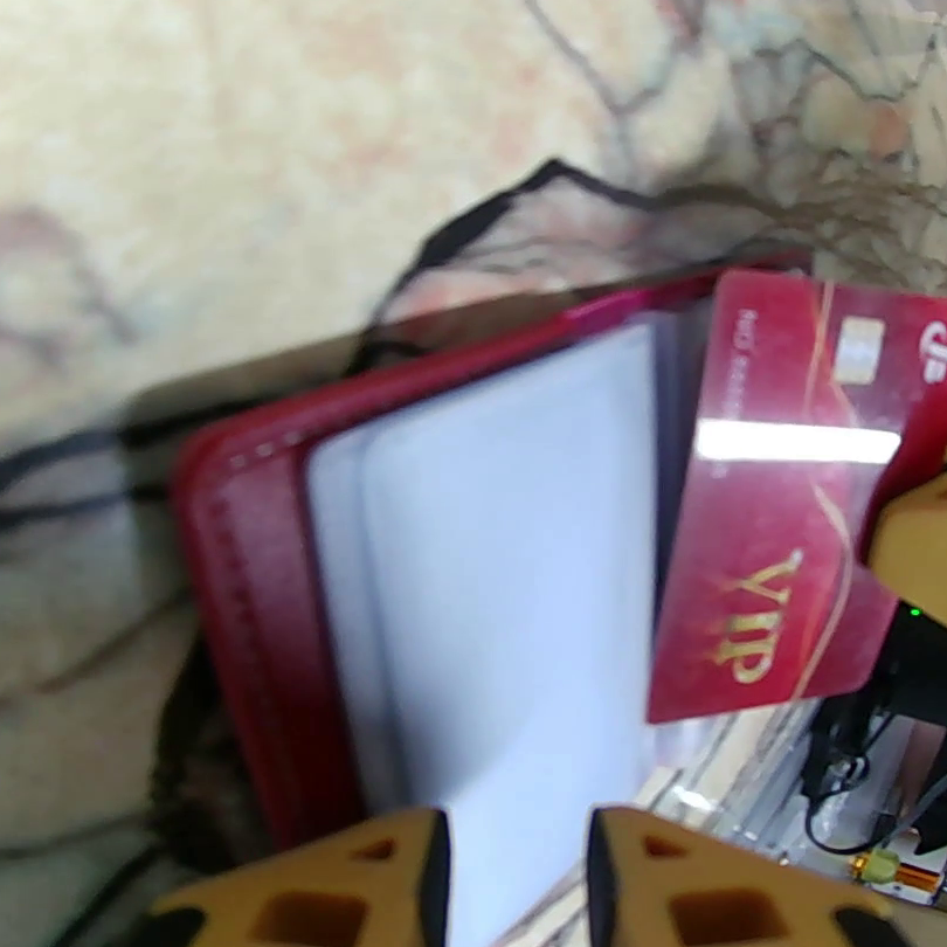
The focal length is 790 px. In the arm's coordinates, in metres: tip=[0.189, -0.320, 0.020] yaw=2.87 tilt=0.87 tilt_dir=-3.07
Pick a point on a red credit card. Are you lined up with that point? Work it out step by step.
Red credit card: pixel (831, 388)
Going straight down, the gripper lands at: (446, 791)
Error right in the picture ≈ 0.061 m
Error up in the picture ≈ 0.050 m
Picture right, in the arm's axes = (cos(yaw), sin(yaw)) = (cos(2.87), sin(2.87)) = (-0.963, 0.268)
Picture up, in the arm's axes = (-sin(yaw), cos(yaw)) = (-0.268, -0.963)
Move = error right × picture right + error up × picture up = 0.061 × (-0.963, 0.268) + 0.050 × (-0.268, -0.963) = (-0.072, -0.032) m
Target = tip + move = (0.189, -0.320) + (-0.072, -0.032) = (0.117, -0.352) m
Length of the move = √((-0.072)² + (-0.032)²) = 0.079 m
Lined up (within 0.02 m)? 0.079 ≥ 0.02, so no
